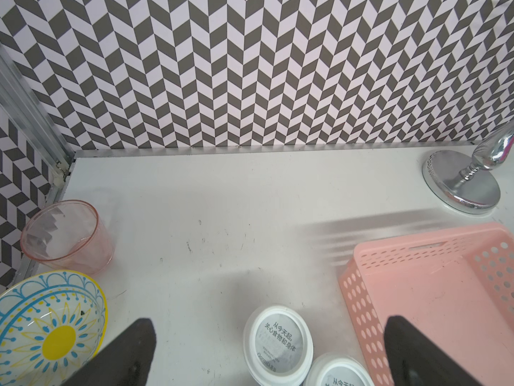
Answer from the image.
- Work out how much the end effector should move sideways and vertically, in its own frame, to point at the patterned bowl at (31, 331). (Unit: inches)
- Left 9.7 in / down 6.6 in
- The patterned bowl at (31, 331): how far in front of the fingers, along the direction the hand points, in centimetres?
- Roughly 10.4 cm
